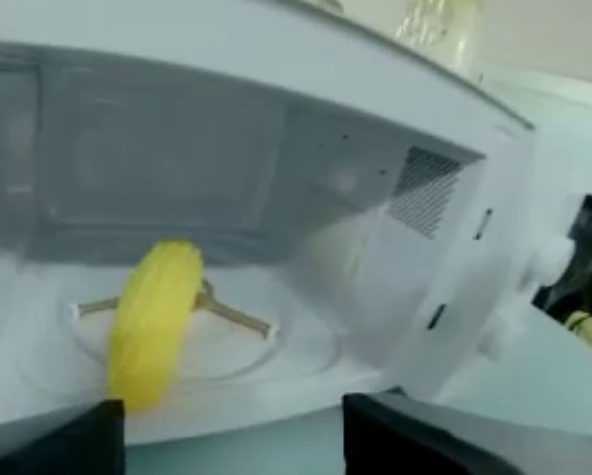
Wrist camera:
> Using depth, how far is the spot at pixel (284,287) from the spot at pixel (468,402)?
about 21.4 centimetres
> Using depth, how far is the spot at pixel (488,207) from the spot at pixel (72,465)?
about 24.8 centimetres
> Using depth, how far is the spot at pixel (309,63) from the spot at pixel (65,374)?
about 22.3 centimetres
